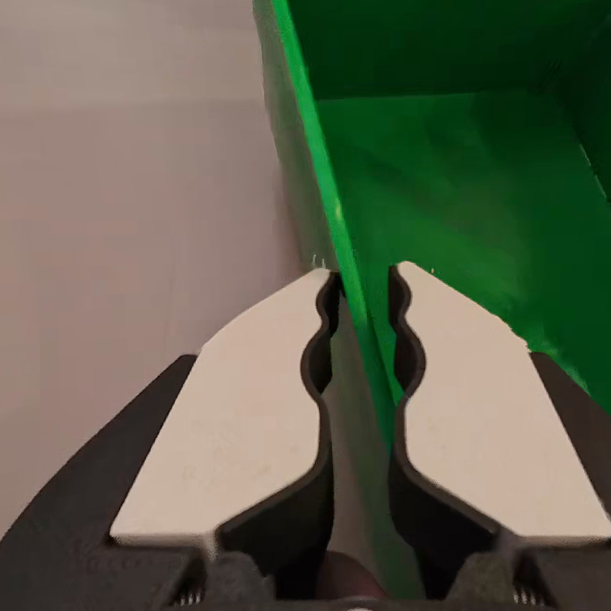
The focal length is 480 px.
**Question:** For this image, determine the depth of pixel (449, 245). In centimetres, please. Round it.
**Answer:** Close to 23 centimetres.

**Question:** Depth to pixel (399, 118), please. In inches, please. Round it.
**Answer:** I'd say 10 inches.

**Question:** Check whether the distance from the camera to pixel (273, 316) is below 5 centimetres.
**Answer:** nope

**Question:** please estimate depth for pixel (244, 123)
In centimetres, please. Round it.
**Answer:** The camera is 29 centimetres from pixel (244, 123).

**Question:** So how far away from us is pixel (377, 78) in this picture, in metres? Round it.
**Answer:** That's 0.25 metres.

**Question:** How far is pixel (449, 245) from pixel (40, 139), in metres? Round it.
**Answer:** Just about 0.22 metres.

